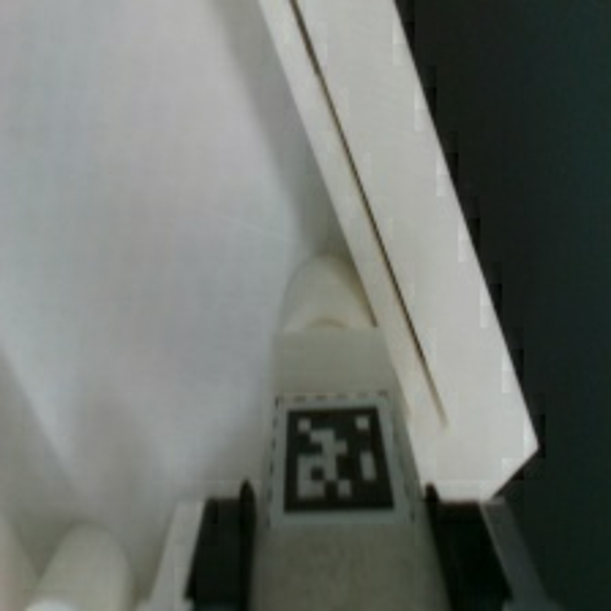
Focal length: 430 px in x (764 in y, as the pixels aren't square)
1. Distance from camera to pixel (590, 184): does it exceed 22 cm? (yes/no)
No
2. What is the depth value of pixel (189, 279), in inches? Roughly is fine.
6 in
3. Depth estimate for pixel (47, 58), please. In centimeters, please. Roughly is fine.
14 cm
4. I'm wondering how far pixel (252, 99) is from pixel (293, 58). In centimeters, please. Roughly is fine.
3 cm
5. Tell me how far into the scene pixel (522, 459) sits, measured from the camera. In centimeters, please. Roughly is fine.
13 cm
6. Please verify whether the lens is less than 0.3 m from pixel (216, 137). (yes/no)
Yes
